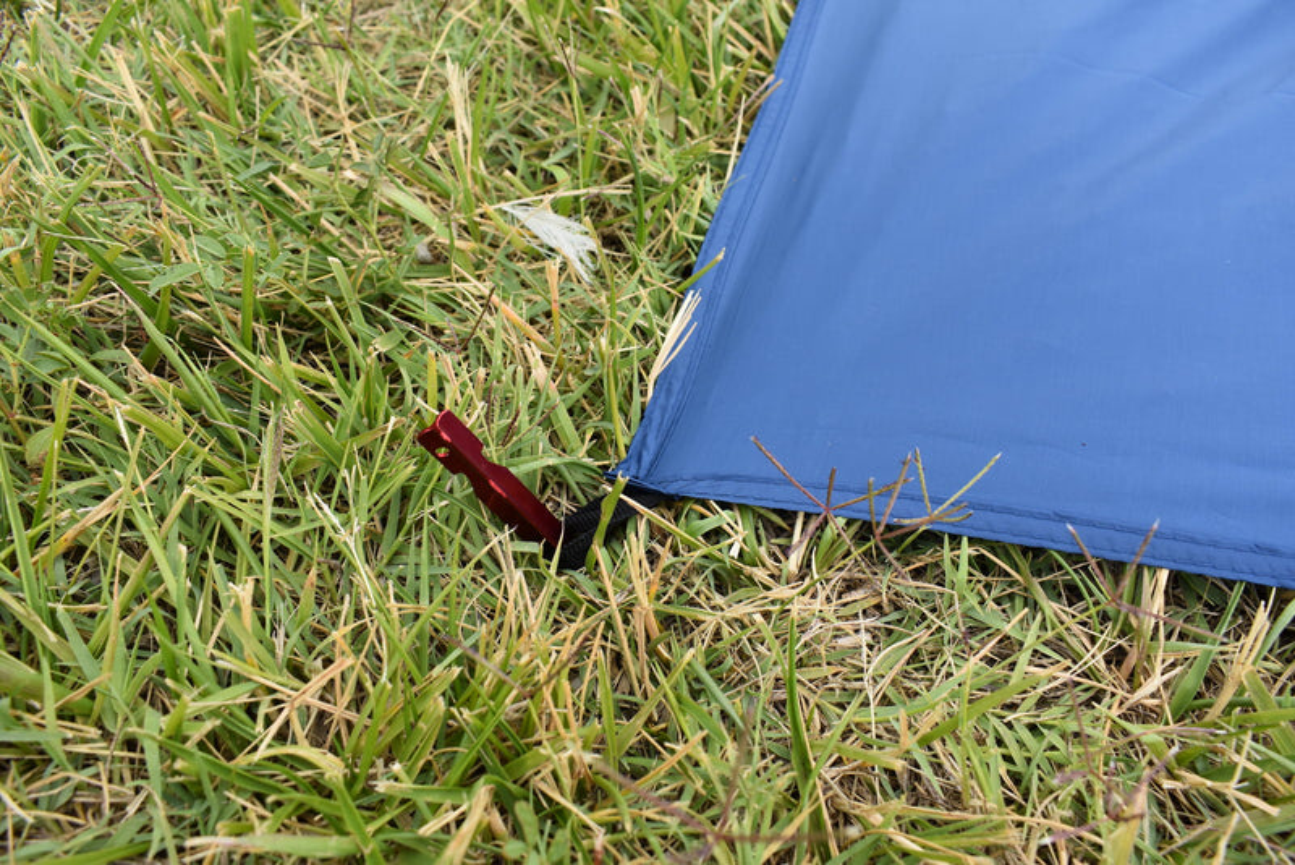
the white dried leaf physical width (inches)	0.7
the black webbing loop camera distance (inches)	19.1
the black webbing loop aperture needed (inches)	0.7
